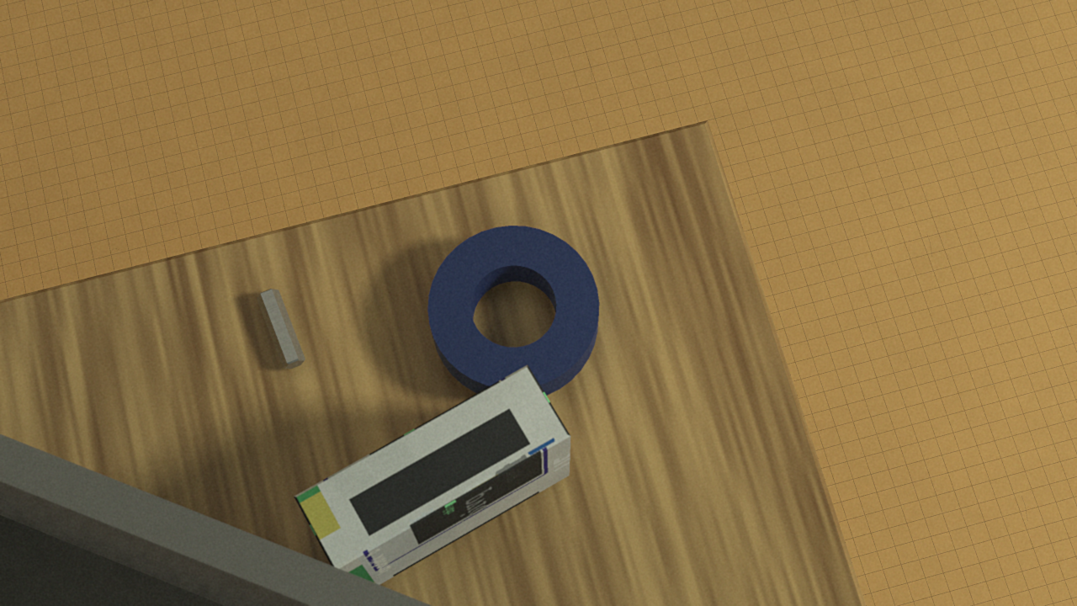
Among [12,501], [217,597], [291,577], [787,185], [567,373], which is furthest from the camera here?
[787,185]

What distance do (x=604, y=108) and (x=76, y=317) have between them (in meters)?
0.765

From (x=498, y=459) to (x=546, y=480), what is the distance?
0.053 metres

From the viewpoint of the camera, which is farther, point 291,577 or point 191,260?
point 191,260

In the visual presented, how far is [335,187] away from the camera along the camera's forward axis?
134.2 cm

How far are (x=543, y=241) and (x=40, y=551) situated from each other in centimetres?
21.8

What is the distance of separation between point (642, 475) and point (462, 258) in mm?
105

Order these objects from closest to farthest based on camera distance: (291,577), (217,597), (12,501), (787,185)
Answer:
(291,577) → (12,501) → (217,597) → (787,185)

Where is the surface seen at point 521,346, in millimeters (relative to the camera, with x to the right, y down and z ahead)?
(-7, 17, 644)

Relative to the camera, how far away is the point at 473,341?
2.050 ft

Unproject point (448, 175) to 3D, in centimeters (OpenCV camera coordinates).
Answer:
(-7.2, -10.2, 134.4)

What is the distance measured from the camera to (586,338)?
625 mm

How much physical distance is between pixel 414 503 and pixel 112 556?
11.7 cm

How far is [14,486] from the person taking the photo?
456mm

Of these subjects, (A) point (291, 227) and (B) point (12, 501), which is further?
(A) point (291, 227)

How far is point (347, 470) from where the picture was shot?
0.563m

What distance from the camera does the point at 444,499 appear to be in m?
0.559

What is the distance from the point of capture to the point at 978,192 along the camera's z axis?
4.380ft

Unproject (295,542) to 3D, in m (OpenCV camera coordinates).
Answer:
(-0.090, 0.088, 0.622)

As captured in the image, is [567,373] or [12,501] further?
[567,373]

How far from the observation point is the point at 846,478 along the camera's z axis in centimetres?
126.7

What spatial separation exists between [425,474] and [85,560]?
0.145 metres

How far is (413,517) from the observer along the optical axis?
55.8 centimetres
